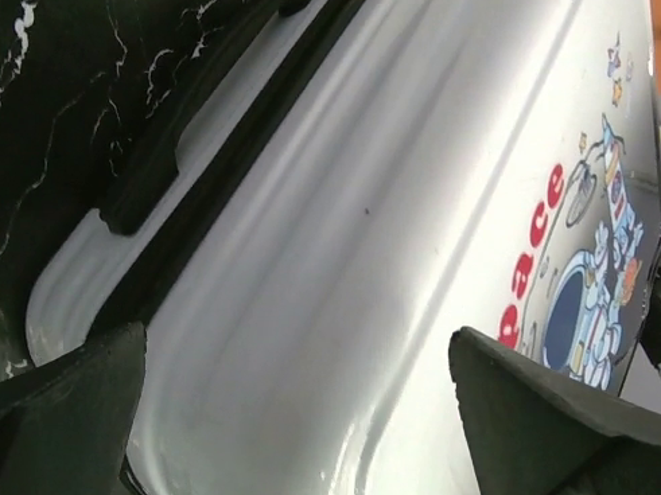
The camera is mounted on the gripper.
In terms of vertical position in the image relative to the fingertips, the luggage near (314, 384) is further down.
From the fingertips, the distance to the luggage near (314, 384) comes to 3 cm.
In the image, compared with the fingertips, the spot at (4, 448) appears lower.
